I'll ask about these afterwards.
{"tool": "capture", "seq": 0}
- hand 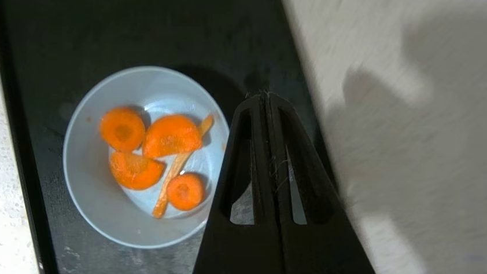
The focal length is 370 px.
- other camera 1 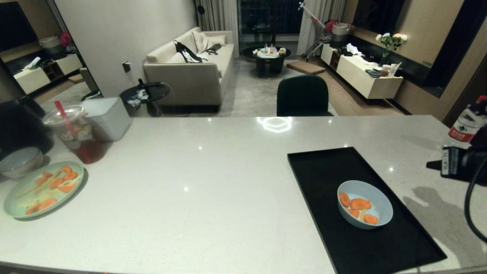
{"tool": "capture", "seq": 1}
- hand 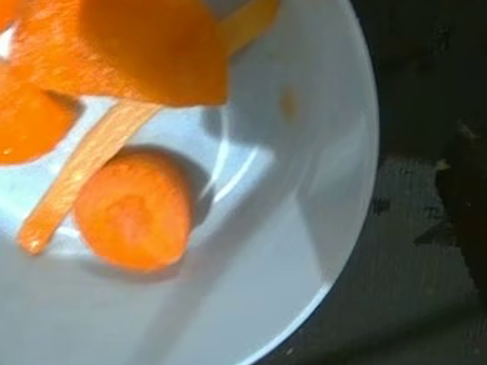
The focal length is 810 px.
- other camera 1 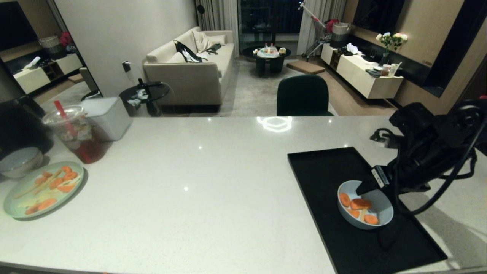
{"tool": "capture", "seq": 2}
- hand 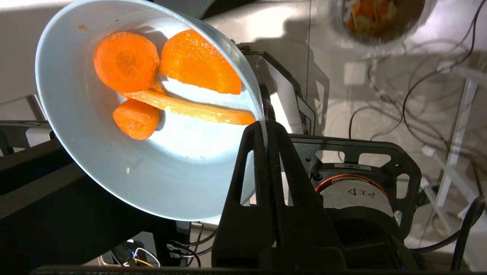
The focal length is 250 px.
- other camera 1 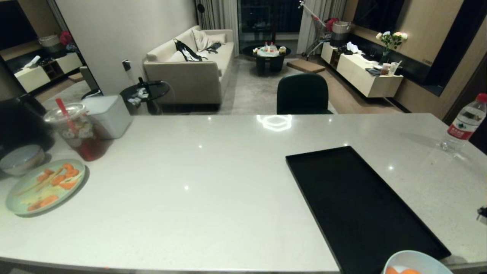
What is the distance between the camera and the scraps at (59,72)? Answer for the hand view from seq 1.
The scraps at (59,72) sits about 17.2 cm away.

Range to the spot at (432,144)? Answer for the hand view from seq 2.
Depth: 102.4 cm.

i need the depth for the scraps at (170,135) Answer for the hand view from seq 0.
That's 28.0 cm.

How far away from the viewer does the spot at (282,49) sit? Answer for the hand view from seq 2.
About 103.4 cm from the camera.

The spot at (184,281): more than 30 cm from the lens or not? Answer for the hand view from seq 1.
no

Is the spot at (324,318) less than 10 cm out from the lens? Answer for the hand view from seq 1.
no

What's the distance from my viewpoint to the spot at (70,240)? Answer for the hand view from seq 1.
The spot at (70,240) sits about 19.7 cm away.

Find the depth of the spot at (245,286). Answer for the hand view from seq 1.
It's 18.2 cm away.

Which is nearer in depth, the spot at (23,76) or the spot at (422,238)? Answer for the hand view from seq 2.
Going with the spot at (23,76).

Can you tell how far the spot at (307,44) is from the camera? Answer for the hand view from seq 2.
100.1 cm or so.

